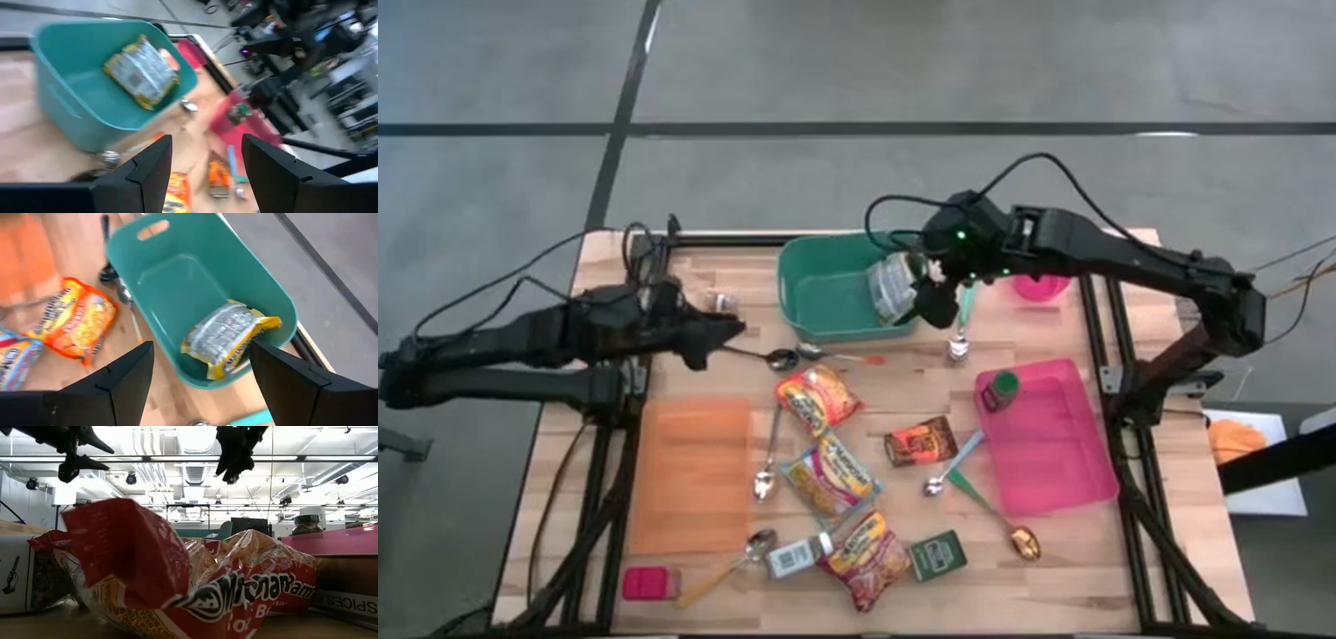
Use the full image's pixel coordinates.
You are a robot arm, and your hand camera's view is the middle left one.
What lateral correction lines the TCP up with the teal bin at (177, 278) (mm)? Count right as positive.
-34
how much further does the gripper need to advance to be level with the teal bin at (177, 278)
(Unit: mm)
310
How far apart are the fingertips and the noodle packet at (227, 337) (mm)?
184
